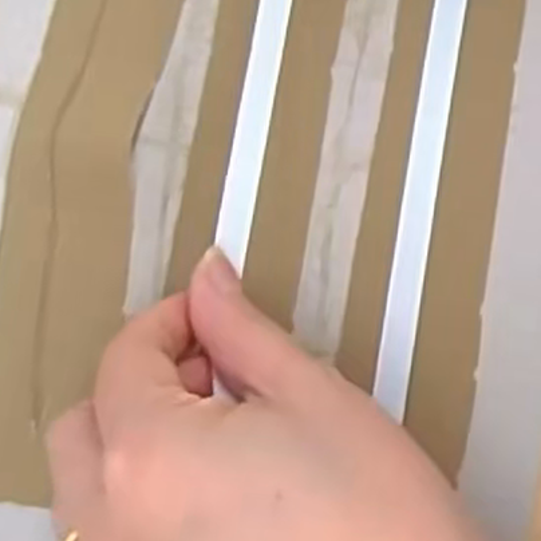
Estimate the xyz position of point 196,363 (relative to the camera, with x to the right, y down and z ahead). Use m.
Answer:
(-0.020, 0.025, 0.277)

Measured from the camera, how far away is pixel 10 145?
309 mm

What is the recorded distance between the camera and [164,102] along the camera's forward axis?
307 mm

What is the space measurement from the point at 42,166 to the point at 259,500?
0.137m

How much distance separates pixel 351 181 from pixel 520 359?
0.072 meters

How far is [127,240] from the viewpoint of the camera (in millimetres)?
307

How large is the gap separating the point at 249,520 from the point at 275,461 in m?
0.013

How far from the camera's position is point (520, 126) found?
0.973ft

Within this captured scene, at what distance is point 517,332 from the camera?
0.290m

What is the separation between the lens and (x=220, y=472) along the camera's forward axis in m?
0.218

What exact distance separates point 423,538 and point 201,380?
0.077 metres

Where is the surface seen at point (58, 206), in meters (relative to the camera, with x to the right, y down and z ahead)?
(-0.063, -0.019, 0.307)

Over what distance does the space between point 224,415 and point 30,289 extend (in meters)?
0.101

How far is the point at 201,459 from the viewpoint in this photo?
219mm

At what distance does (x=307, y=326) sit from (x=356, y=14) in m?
0.097

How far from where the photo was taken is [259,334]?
0.868 feet

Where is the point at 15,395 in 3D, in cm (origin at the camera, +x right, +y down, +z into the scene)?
(-7.3, 3.5, 30.0)

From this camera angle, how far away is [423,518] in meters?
0.227
